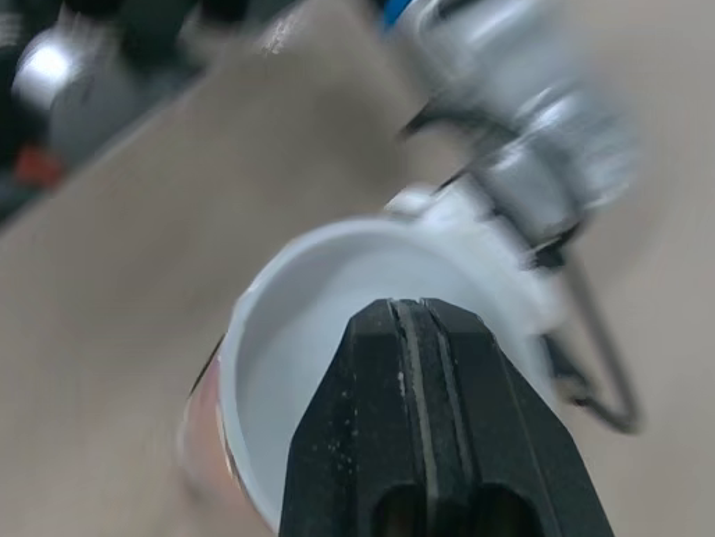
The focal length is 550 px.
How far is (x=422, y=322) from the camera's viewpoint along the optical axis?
7.8 centimetres

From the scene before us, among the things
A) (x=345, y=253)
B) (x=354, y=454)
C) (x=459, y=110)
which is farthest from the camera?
(x=459, y=110)

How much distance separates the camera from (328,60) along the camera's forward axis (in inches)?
12.33

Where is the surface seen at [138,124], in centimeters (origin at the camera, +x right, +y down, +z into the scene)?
(-10.6, -7.0, 26.4)

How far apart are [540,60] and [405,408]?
0.19 meters

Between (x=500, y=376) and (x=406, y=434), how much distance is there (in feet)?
0.05

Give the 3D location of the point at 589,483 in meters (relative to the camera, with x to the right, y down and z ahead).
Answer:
(0.026, 0.024, 0.061)

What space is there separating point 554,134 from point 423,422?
17.9 centimetres

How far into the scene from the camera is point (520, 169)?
208mm

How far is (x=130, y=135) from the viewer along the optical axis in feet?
0.86

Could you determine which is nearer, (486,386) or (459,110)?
(486,386)

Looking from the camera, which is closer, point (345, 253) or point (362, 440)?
point (362, 440)

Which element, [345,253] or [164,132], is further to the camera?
[164,132]

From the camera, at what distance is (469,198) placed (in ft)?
0.66

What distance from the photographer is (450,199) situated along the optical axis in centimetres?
20.0

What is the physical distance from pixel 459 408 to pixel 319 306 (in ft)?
0.17

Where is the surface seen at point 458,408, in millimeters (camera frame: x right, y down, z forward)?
(12, 16, 63)

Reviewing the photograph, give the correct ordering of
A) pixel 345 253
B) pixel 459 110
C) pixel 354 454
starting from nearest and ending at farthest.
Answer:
pixel 354 454
pixel 345 253
pixel 459 110

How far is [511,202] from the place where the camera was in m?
0.20

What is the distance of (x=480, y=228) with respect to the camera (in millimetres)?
197

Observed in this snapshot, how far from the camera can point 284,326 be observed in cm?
10.7
